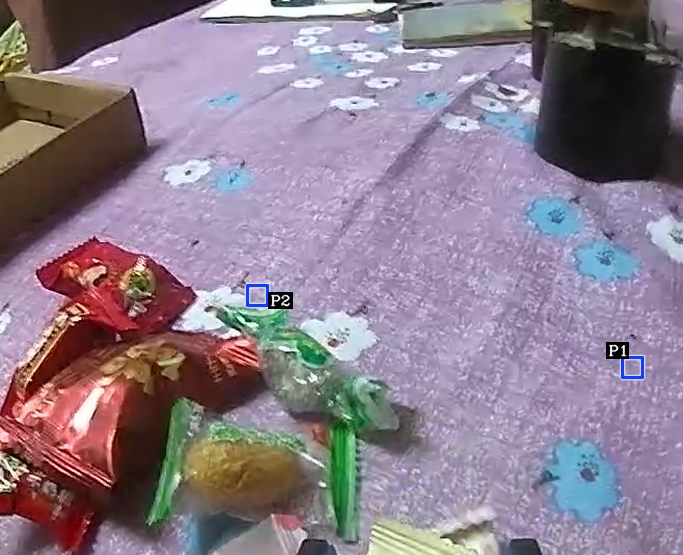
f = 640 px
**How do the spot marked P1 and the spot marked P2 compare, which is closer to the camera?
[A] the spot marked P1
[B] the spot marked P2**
A

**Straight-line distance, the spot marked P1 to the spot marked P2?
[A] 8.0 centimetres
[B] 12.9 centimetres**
B

